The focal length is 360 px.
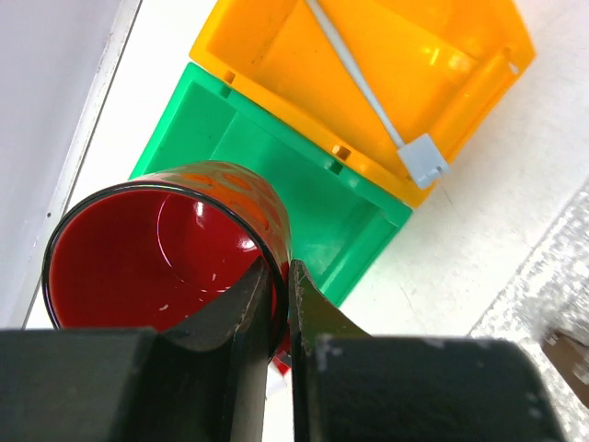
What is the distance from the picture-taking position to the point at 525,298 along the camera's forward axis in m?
0.263

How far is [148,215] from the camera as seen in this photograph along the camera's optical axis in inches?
6.76

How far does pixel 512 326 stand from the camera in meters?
0.268

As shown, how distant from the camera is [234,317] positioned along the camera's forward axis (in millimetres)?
86

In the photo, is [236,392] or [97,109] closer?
[236,392]

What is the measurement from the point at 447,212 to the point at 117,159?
0.312 meters

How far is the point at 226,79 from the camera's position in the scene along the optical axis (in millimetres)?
225

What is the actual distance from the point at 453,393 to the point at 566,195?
28.2cm

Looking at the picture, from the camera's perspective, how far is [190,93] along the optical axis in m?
0.241

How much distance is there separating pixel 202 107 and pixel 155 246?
12.5 cm

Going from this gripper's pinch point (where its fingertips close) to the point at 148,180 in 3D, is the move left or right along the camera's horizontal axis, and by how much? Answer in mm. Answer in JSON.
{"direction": "left", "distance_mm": 43}

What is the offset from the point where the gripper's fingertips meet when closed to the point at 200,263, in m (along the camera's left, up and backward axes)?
(0.043, -0.003, -0.039)

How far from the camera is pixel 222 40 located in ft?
0.769

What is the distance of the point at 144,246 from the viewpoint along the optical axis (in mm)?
174

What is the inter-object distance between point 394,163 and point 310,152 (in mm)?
82

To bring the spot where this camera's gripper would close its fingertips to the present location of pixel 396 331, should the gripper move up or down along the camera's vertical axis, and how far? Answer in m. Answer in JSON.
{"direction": "down", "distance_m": 0.070}

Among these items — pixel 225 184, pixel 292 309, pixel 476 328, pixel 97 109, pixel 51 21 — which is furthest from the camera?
pixel 97 109

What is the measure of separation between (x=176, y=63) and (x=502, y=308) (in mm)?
343

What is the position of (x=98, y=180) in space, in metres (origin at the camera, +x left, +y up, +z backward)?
(0.203, 0.046, -0.376)

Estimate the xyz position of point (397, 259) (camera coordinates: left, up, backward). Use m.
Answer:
(-0.083, -0.027, -0.288)

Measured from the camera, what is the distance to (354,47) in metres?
0.276

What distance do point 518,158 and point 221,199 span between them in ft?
0.749

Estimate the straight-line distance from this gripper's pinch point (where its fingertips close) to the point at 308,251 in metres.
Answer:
0.158

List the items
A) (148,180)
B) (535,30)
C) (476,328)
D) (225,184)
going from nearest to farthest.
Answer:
(148,180) → (225,184) → (535,30) → (476,328)

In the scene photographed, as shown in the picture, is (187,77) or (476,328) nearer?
(187,77)

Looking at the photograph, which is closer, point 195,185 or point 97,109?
point 195,185

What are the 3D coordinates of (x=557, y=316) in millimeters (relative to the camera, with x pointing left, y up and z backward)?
(-191, -66, -258)
